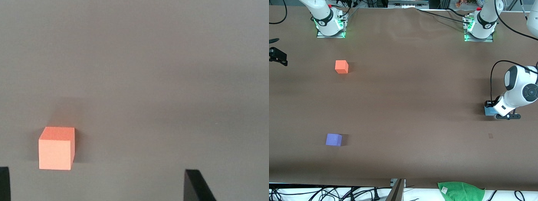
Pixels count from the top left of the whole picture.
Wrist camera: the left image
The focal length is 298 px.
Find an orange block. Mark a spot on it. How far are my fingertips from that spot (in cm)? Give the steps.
Where the fingertips would meet: pixel (99, 174), depth: about 16.4 cm
Orange block: pixel (56, 148), depth: about 56.5 cm
Forward = object depth - fingertip depth = 56.5 - 16.4 = 40.1 cm
Right of the fingertips: about -10.9 cm
Down from the fingertips: about 9.7 cm
Straight-line distance = sqrt(forward^2 + right^2 + down^2) = sqrt(40.1^2 + (-10.9)^2 + 9.7^2) = 42.7 cm
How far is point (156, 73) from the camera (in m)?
0.588
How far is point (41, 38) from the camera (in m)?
0.568
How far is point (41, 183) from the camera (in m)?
0.646
